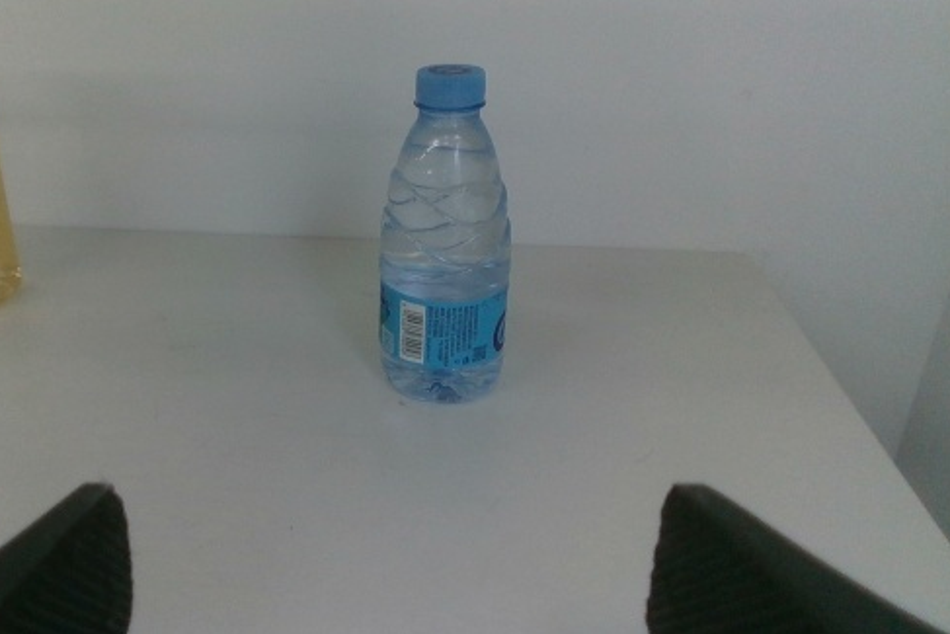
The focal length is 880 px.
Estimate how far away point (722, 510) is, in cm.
10.5
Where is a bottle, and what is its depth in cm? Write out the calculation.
Location: (447, 217)
Endpoints: (445, 65), (445, 400)
Size in pixels = 400 - 65 = 335 px
Real size ≈ 16.3 cm
Depth = focal length × real size / size in pixels = 880 × 16.3 / 335 = 42.8 cm
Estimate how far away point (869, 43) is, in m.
0.551
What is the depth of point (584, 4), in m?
0.561
